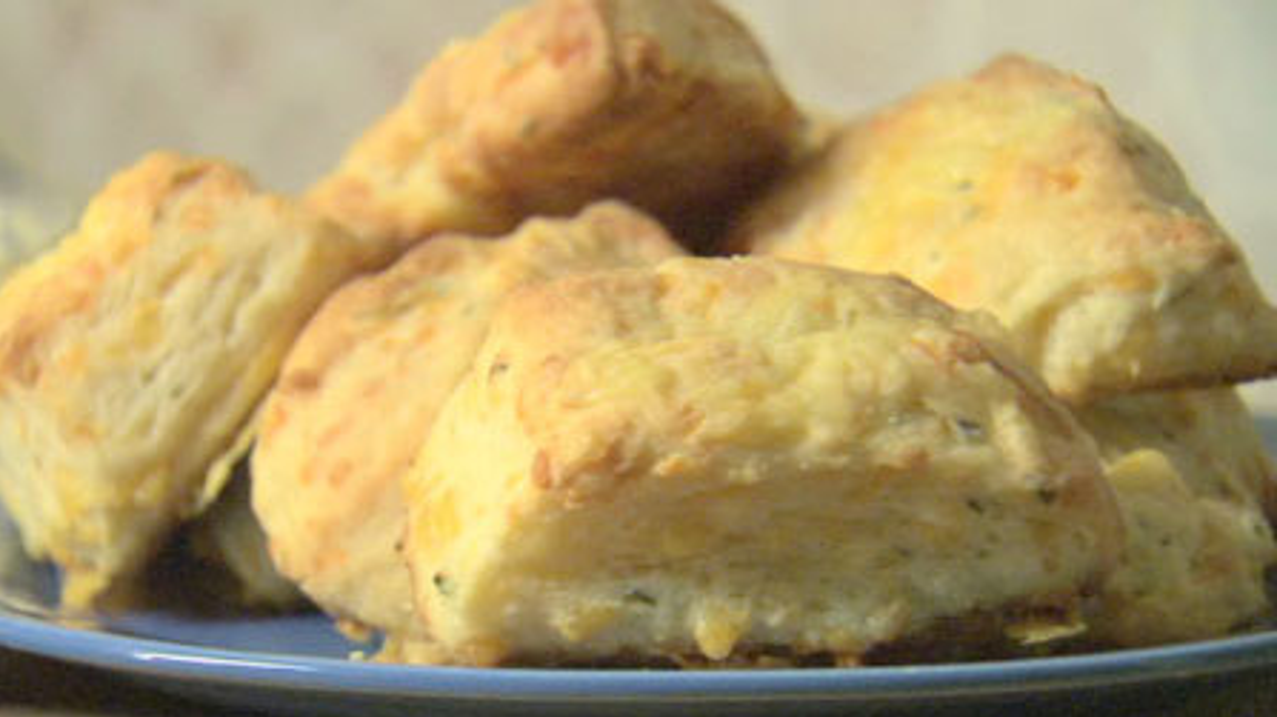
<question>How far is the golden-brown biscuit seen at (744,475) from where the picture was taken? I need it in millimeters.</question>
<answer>I'd estimate 285 mm.</answer>
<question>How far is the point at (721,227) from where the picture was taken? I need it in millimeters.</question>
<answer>I'd estimate 386 mm.</answer>
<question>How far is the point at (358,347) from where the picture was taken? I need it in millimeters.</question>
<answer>I'd estimate 351 mm.</answer>
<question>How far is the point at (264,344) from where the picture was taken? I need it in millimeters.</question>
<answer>I'd estimate 366 mm.</answer>
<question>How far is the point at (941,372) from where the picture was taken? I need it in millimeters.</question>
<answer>I'd estimate 294 mm.</answer>
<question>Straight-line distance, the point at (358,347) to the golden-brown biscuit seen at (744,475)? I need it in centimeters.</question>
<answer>Straight line: 8.0 cm.</answer>
